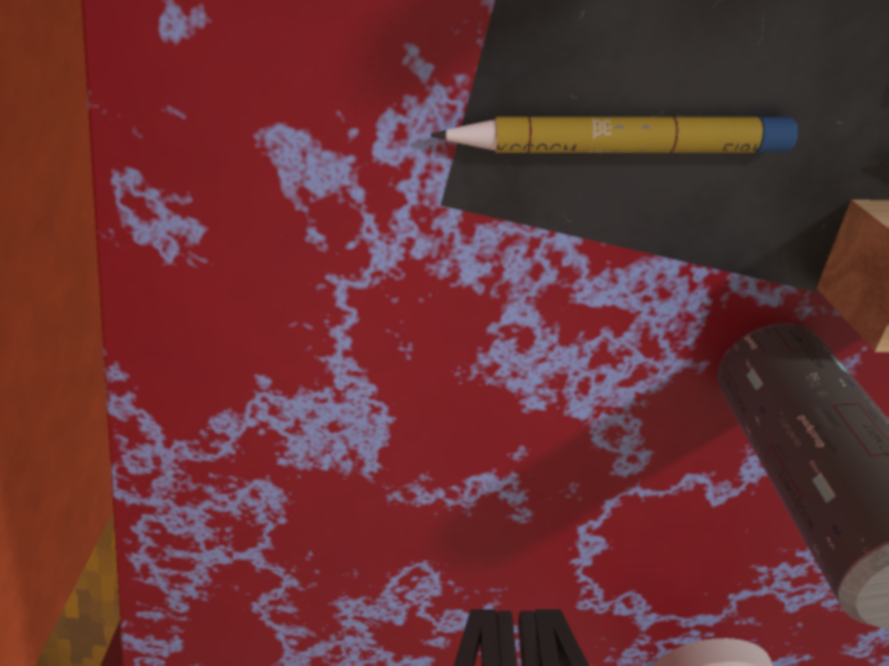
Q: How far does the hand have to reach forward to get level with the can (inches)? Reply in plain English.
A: 5.2in forward.
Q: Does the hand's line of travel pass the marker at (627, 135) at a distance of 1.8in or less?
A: No.
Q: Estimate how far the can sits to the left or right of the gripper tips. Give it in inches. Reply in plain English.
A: Approximately 5.3in to the right.
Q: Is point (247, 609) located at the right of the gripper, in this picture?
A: No.
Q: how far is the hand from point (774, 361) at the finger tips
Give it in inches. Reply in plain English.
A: Roughly 10.0in.
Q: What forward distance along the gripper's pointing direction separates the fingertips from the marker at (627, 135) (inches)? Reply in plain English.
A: 8.1in more.
